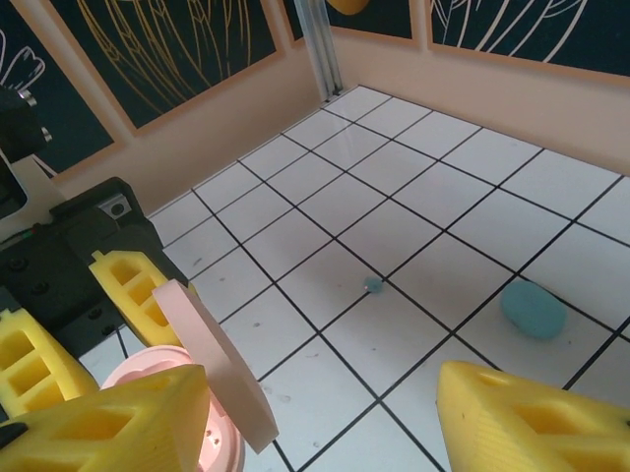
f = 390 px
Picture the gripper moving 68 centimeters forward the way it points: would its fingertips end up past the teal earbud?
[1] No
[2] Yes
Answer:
2
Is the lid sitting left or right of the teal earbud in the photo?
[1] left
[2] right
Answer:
1
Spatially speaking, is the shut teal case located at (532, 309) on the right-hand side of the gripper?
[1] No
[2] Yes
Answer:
2
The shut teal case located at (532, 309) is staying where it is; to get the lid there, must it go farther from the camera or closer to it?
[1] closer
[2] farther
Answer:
2
